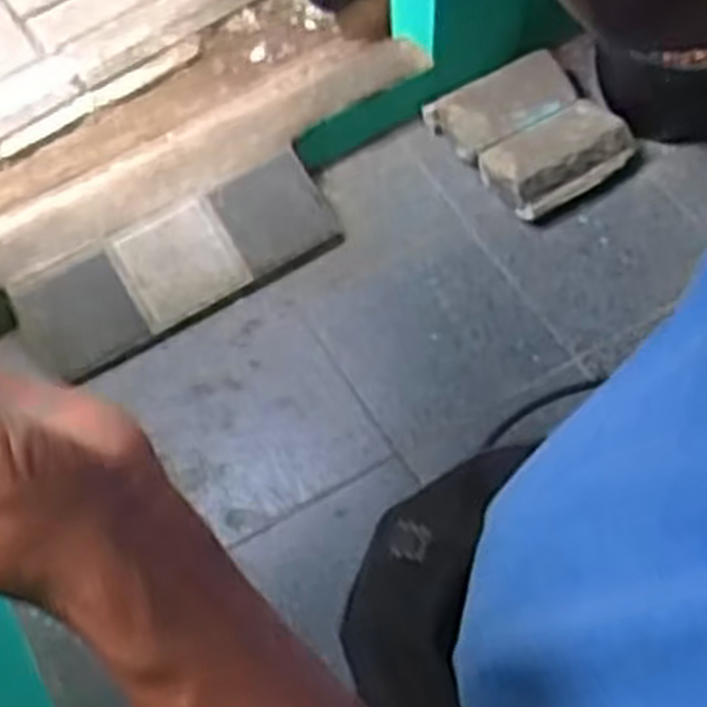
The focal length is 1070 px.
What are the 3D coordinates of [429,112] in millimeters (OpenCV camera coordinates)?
(124, -396, 1798)

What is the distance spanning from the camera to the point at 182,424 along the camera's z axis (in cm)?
163.4

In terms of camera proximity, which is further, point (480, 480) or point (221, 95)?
point (221, 95)

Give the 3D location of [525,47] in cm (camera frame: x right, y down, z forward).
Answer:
(29.0, -51.6, 185.6)

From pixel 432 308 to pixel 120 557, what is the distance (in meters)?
1.43

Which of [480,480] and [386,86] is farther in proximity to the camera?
[386,86]

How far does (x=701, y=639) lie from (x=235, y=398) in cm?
132.5

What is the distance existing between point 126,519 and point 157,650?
3.2 cm

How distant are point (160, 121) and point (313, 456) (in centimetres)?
71.9

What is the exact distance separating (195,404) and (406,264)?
0.40m

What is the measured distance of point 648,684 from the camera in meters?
0.31

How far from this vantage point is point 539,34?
1.85 metres

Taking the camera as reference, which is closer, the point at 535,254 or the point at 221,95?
the point at 535,254

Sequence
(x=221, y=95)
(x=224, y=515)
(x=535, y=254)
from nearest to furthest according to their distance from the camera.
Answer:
(x=224, y=515)
(x=535, y=254)
(x=221, y=95)

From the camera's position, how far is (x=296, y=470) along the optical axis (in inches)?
60.71

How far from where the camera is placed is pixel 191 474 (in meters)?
1.61

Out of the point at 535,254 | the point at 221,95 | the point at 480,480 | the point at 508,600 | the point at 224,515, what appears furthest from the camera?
the point at 221,95

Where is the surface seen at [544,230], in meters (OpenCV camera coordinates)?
(0.303, -0.194, 1.732)

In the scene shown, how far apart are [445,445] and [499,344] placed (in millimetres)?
181

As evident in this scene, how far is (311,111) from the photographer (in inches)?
67.94

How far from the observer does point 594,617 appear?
0.35 metres

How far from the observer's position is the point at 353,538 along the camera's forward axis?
1533 millimetres

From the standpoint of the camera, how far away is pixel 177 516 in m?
0.27
